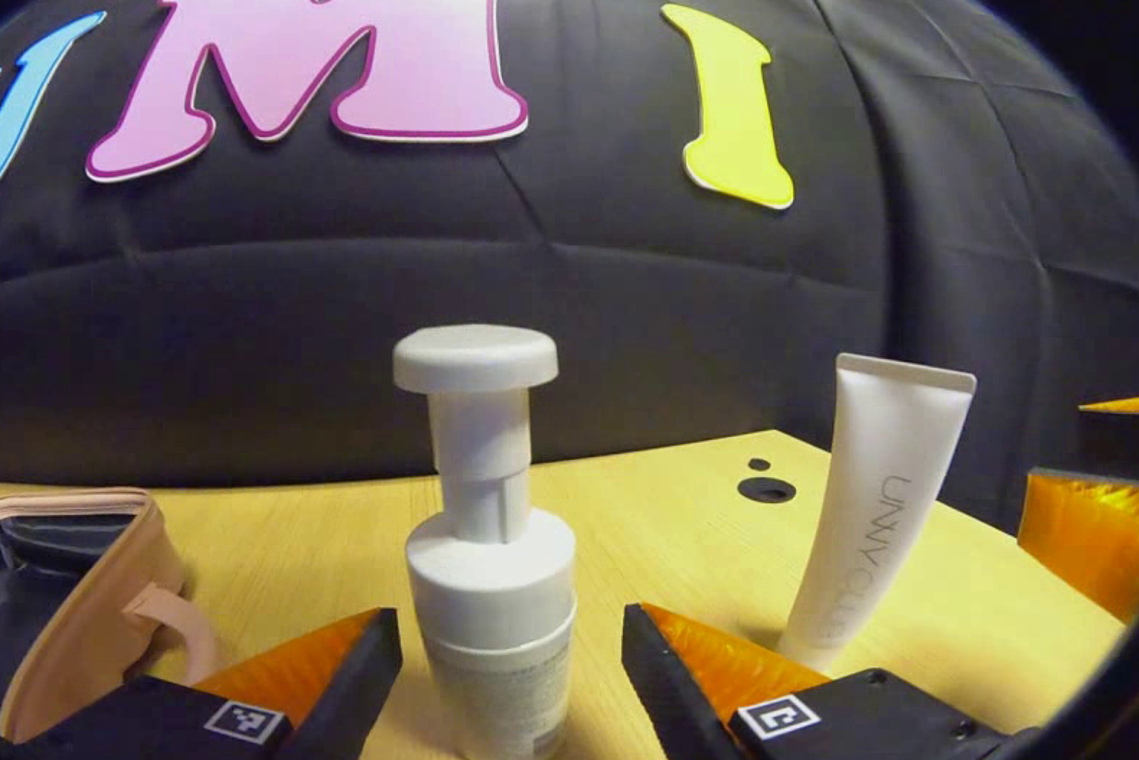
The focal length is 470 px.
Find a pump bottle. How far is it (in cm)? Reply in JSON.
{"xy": [489, 568], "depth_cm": 10.0}
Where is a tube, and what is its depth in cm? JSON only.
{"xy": [874, 511], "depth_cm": 13.5}
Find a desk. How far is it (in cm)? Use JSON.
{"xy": [625, 525], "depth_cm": 35.1}
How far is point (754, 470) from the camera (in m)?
0.443
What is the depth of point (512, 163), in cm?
32.1
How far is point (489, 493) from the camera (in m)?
0.101
